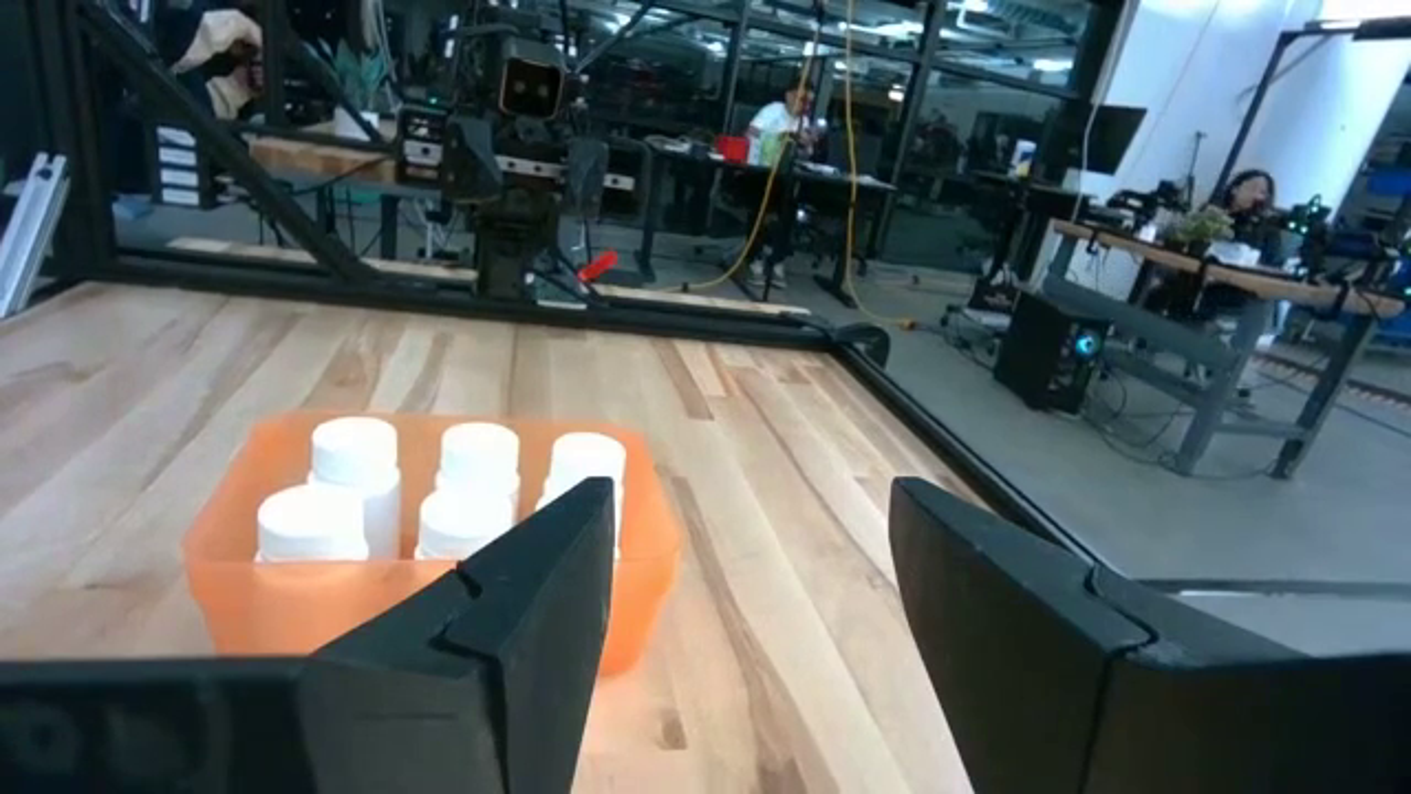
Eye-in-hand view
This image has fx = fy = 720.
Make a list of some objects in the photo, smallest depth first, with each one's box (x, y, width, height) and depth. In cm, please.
- orange plastic bin: [183, 412, 498, 263]; 24.8 cm
- white bottle: [256, 485, 112, 77]; 26.3 cm
- white bottle: [414, 490, 100, 70]; 27.9 cm
- white bottle: [309, 417, 92, 143]; 28.1 cm
- white bottle: [434, 423, 86, 89]; 29.0 cm
- wooden workbench: [0, 285, 970, 509]; 34.7 cm
- wooden workbench: [247, 121, 150, 64]; 147.0 cm
- green potted plant: [333, 42, 55, 97]; 174.8 cm
- wooden workbench: [1054, 221, 350, 99]; 266.6 cm
- green potted plant: [1162, 205, 70, 53]; 306.4 cm
- black computer tower: [992, 291, 117, 121]; 329.5 cm
- black computer monitor: [1049, 104, 97, 70]; 352.1 cm
- black desk: [635, 146, 258, 158]; 400.4 cm
- black desk: [800, 172, 95, 137]; 412.0 cm

